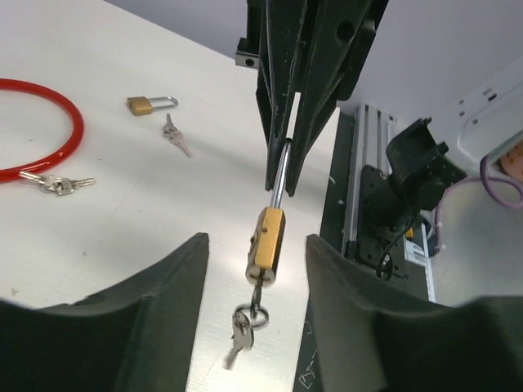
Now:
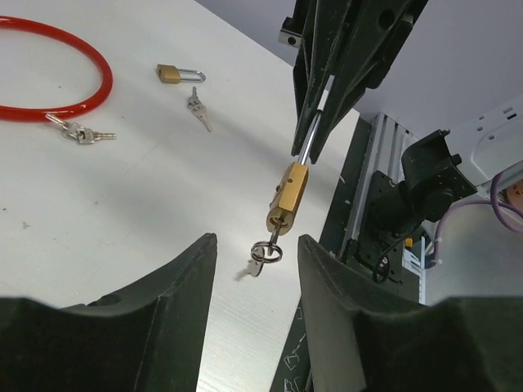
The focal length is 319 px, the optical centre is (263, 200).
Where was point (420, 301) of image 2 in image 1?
[429, 292]
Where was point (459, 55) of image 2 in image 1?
[429, 34]
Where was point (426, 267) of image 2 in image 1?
[431, 255]
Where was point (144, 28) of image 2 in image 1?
[108, 62]
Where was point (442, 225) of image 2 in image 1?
[440, 209]
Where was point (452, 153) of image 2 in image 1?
[437, 142]
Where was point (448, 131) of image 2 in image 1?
[429, 119]
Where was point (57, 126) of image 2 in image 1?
[33, 181]
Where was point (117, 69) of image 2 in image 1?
[86, 110]
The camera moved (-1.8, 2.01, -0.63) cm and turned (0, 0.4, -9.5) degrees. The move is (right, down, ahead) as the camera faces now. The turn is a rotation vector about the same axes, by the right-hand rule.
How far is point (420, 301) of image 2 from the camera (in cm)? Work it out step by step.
Same point in image 1: (429, 292)
Lens distortion: small
Without the rotation = (429, 292) rotated by (0, -0.4, 9.5) degrees = (409, 318)
Disparity in y = 318 - 301 = 17 px
Pixels from centre = 318 - 200 = 118 px
Depth = (focal length * move down - pixels from centre * move ahead) / disparity = (319 * 2.01 - 118 * (-0.63)) / 17 = (641.19 - (-74.34)) / 17 = 715.53 / 17 = 42.1 cm
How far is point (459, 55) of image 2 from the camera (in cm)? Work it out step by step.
Same point in image 1: (429, 34)
Lens distortion: small
Without the rotation = (429, 34) rotated by (0, -0.4, 9.5) degrees = (451, 64)
Disparity in y = 64 - 55 = 9 px, too small to triangulate
Depth ~ 58.1 cm
